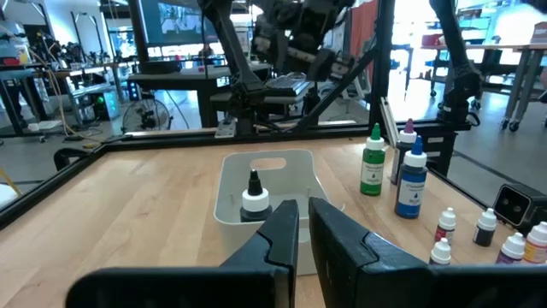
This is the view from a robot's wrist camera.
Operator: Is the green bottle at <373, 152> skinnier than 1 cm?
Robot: No
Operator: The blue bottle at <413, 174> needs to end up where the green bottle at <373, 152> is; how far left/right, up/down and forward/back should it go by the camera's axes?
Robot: 3.4 cm to the left, 3.1 cm up and 6.4 cm forward
